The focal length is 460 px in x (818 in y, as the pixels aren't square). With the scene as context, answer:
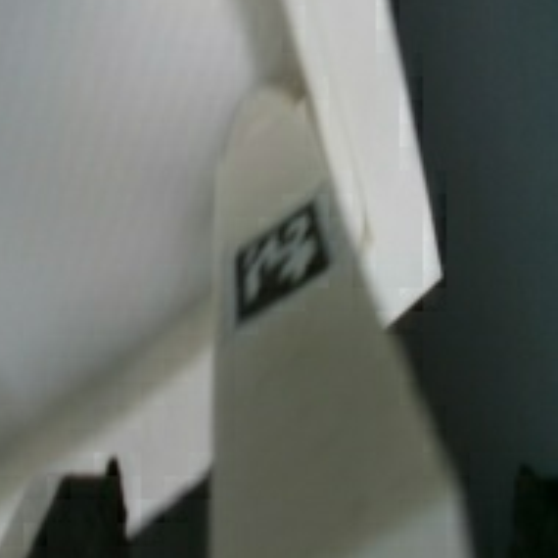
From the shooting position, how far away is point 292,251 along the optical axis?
0.322 feet

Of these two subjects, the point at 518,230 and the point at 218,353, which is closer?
the point at 218,353

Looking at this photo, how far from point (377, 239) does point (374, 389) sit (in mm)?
98

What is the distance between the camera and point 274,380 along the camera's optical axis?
78mm

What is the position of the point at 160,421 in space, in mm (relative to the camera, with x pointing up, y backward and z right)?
(-29, -170, -43)

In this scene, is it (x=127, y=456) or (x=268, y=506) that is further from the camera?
(x=127, y=456)

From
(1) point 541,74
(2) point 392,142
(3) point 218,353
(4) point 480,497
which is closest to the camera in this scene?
(3) point 218,353

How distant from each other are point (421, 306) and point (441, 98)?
0.171 feet

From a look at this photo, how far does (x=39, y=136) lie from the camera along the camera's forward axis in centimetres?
16.5

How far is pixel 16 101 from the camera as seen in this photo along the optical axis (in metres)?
0.16

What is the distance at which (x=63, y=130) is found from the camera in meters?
0.17

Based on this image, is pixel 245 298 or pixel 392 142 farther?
pixel 392 142

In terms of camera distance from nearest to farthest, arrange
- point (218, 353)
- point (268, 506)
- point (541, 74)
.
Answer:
1. point (268, 506)
2. point (218, 353)
3. point (541, 74)

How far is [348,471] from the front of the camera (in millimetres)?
62

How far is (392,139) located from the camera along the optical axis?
15.4 cm

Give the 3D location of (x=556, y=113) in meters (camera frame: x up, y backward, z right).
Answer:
(0.039, -0.190, 0.115)

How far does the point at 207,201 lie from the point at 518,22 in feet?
0.42

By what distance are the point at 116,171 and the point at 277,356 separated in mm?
113

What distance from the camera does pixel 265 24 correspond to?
166 millimetres

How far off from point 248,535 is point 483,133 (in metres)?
0.16

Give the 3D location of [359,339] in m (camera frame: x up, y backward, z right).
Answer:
(-0.005, -0.074, 0.013)

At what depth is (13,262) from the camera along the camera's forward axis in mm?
175

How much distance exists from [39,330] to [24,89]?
53mm
